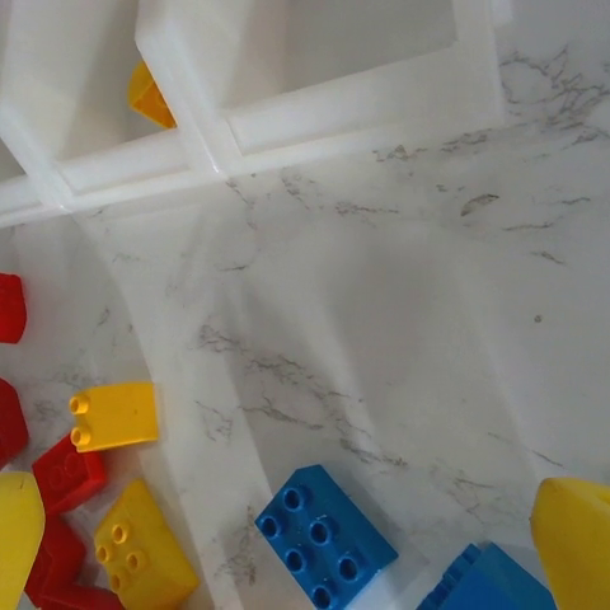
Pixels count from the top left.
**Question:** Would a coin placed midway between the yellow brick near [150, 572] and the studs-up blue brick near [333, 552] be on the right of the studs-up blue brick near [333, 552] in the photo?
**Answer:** no

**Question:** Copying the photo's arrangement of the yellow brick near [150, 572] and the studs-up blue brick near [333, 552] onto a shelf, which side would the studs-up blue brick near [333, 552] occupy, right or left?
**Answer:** right

